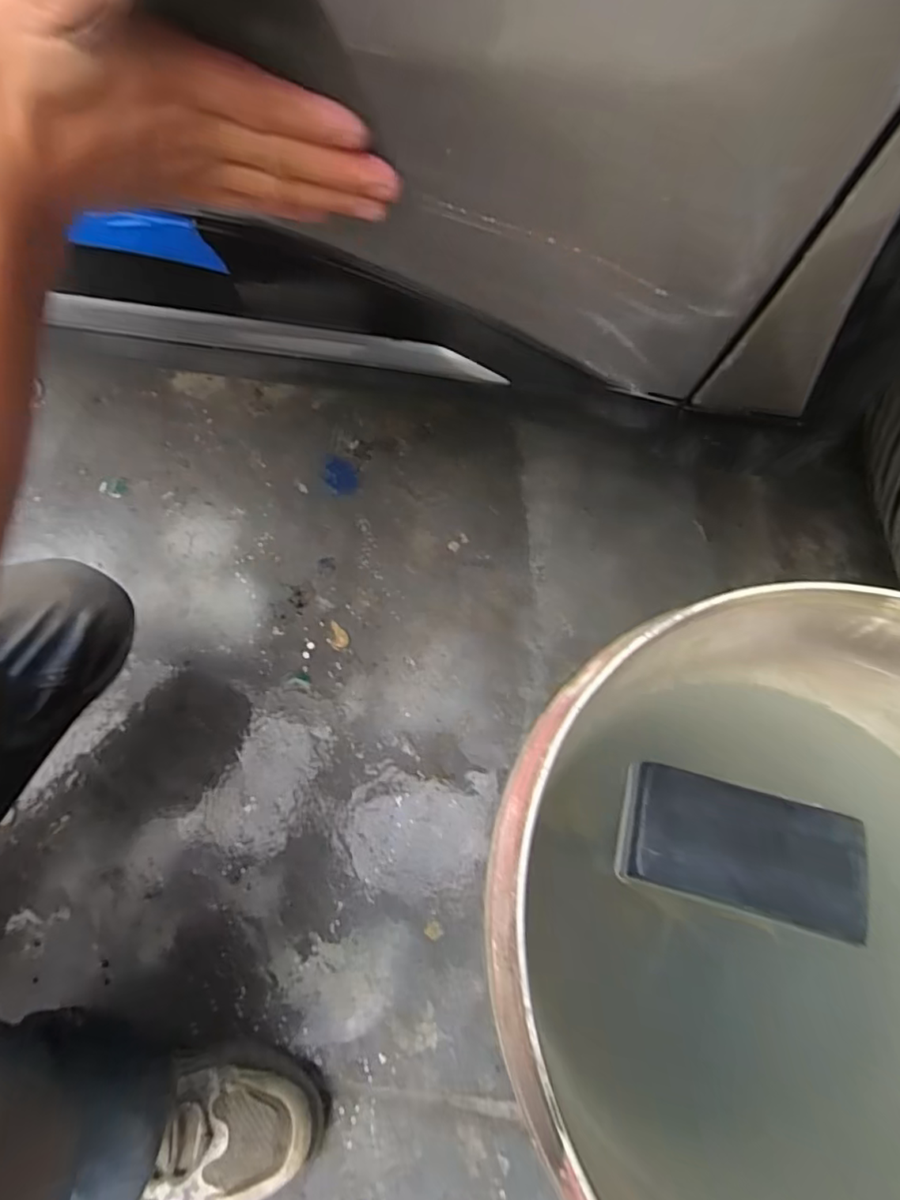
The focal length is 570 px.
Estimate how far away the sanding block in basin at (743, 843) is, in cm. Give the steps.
Edges: (622, 816), (869, 885)
Physical size ~ 15.1 cm
Apparent size = sqrt((869 - 622)**2 + (885 - 816)**2) = 256 px
Distance from the camera = focal length * physical size / apparent size = 570 * 15.1 / 256 = 33.6 cm
